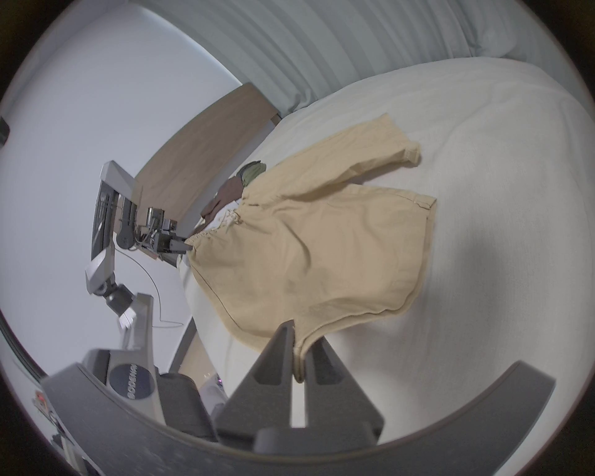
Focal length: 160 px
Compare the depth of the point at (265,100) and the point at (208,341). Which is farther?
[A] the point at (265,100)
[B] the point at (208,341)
[A] the point at (265,100)
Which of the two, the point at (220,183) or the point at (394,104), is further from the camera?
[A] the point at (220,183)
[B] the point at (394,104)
[A] the point at (220,183)
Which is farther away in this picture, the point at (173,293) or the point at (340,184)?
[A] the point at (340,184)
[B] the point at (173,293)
[B] the point at (173,293)
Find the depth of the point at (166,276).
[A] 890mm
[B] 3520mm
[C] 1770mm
[A] 890mm
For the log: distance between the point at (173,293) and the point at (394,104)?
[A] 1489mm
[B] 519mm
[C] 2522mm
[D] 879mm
[A] 1489mm
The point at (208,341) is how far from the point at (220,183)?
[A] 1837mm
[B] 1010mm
[B] 1010mm
